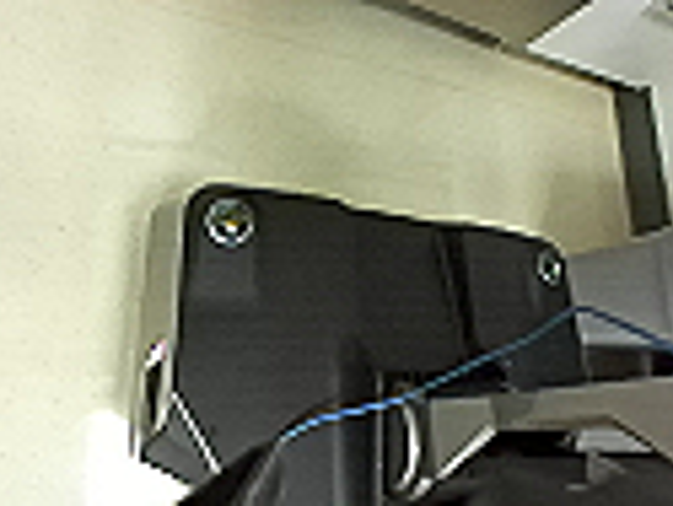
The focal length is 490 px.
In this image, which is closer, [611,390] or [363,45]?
[611,390]

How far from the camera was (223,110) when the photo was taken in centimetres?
92.2

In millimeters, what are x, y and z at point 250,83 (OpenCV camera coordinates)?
(-167, -331, 958)

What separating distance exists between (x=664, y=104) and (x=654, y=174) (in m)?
0.19

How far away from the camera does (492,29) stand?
113.1 centimetres

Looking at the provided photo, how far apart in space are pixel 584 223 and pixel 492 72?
48.7 cm

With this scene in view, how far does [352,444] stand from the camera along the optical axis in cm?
55.0

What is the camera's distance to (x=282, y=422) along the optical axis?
54.0cm

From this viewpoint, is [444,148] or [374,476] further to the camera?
[444,148]

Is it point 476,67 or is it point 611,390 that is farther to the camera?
point 476,67

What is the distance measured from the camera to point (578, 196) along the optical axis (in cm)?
135.5

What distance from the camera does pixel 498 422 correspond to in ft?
1.47

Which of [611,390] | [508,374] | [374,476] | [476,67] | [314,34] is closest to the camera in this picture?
[611,390]

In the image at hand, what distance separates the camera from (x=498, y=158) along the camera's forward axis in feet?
4.05

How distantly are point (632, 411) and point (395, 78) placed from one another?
0.95 m

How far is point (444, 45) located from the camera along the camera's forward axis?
1216 mm

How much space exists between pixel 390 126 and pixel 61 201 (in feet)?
2.19

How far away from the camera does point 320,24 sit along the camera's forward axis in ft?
3.47

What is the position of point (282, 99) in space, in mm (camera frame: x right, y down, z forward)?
(-107, -308, 984)

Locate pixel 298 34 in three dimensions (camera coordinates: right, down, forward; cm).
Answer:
(-7.8, -45.9, 102.9)

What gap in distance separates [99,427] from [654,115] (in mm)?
1526

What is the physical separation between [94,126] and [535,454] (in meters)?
0.80

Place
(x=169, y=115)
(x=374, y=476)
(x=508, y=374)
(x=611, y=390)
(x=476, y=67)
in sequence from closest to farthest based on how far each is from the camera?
(x=611, y=390) < (x=374, y=476) < (x=508, y=374) < (x=169, y=115) < (x=476, y=67)
